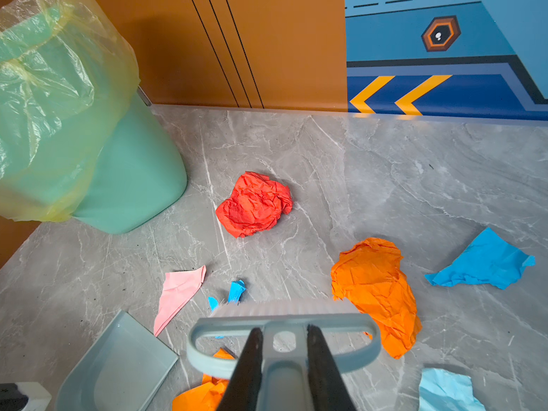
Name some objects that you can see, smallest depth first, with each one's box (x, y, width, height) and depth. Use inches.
blue crumpled paper: [425, 228, 110, 62]; 10.5 in
orange crumpled paper: [331, 238, 91, 121]; 10.8 in
blue crumpled paper: [208, 280, 38, 32]; 12.6 in
pink paper: [154, 266, 52, 71]; 13.9 in
green trash can: [73, 94, 114, 140]; 14.6 in
orange crumpled paper: [216, 172, 77, 66]; 14.8 in

